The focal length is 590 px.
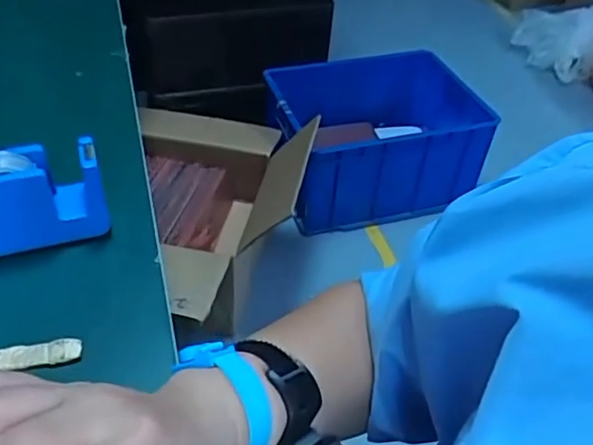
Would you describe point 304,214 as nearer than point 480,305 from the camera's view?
No

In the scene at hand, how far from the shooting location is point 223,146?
1474 millimetres

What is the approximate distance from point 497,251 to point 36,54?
67.1 cm

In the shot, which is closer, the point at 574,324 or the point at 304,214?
the point at 574,324

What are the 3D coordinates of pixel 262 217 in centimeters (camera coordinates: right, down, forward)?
(-8.3, -1.2, 144.6)

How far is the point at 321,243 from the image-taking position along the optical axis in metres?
1.628

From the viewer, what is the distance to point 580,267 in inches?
9.62

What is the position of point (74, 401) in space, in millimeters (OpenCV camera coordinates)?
(-89, 71, 238)

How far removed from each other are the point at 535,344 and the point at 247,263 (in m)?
1.311

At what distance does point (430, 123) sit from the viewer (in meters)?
1.898

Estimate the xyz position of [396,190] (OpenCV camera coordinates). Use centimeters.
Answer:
(27.2, -8.7, 162.8)

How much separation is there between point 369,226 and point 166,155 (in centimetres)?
59.1

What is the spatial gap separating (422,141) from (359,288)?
1.119m

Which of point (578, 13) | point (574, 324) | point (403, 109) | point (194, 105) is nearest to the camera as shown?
point (574, 324)

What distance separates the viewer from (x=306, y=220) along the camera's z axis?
156.6cm

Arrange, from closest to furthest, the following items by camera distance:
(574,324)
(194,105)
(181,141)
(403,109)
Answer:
1. (574,324)
2. (181,141)
3. (194,105)
4. (403,109)

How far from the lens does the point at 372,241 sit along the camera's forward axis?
1.700m

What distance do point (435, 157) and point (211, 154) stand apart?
1.946 feet

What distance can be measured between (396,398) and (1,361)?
11.27 inches

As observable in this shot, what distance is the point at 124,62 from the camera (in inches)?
29.97

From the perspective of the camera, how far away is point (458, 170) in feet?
5.442

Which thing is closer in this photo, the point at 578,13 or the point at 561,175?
the point at 561,175

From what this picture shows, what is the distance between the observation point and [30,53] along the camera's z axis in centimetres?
73.7
